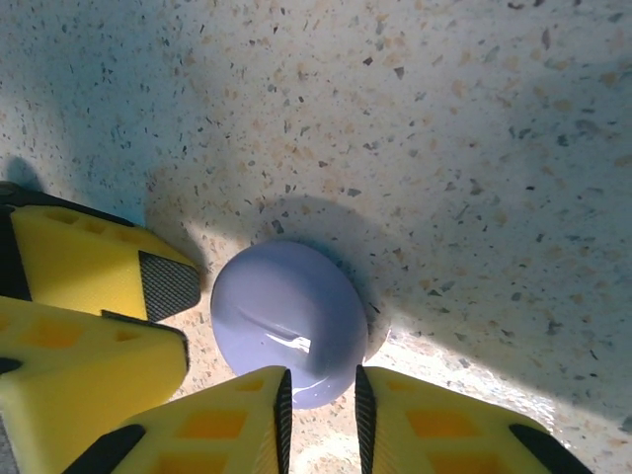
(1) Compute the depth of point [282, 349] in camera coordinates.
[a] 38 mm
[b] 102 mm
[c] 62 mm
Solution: [b] 102 mm
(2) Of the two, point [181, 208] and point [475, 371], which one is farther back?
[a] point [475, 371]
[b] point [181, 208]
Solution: [b] point [181, 208]
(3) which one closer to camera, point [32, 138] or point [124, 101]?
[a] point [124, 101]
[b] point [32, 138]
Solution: [a] point [124, 101]
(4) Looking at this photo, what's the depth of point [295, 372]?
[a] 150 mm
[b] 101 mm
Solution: [b] 101 mm
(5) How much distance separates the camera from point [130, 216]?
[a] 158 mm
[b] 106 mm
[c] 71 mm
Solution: [a] 158 mm
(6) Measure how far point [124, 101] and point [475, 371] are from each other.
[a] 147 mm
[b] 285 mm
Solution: [a] 147 mm
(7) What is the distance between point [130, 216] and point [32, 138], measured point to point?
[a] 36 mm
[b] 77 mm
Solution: [b] 77 mm
